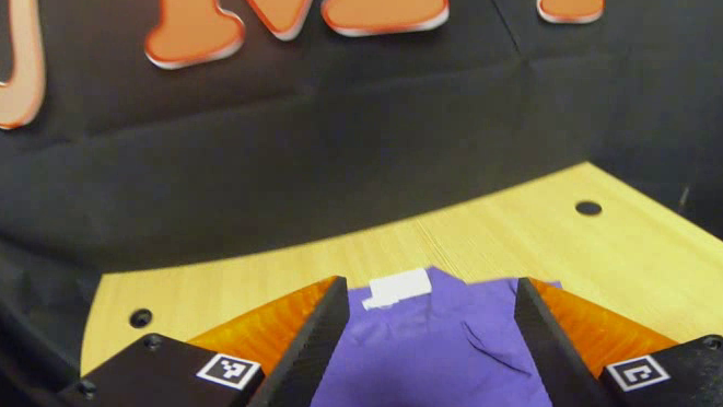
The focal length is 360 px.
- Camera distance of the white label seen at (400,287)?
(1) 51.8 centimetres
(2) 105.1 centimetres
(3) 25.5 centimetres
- 1
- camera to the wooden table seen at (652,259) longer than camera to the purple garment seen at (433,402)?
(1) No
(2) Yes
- 2
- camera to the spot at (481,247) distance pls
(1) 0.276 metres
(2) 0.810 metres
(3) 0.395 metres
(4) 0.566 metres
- 4
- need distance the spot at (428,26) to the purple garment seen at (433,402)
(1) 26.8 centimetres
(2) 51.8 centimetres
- 2
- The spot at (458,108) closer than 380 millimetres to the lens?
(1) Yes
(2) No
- 2
